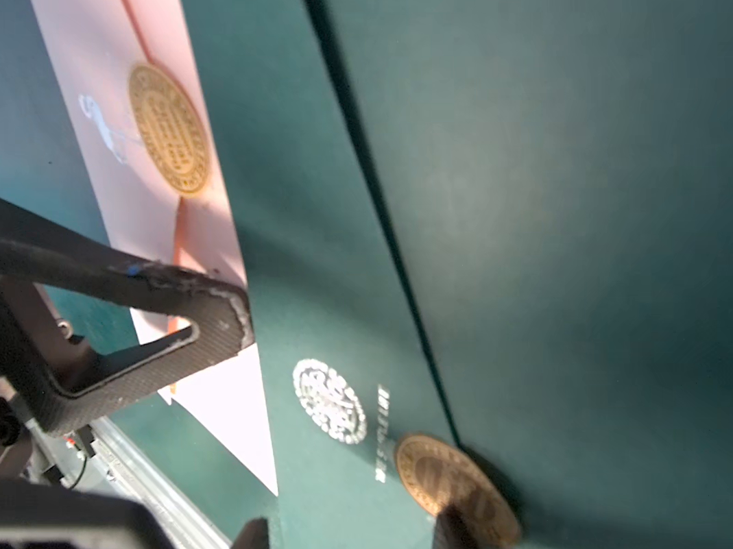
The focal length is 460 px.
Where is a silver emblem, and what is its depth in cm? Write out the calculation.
Location: (328, 397)
Edge pixels: (299, 361), (361, 441)
Apparent span = √((361 − 299)² + (441 − 361)²) = 101 px
Physical span ≈ 2.1 cm
Distance = focal length × physical span ÷ apparent span = 460 × 2.1 ÷ 101 = 9.6 cm
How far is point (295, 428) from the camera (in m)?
0.114
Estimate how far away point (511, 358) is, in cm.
6.4
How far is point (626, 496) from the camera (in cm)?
6.1
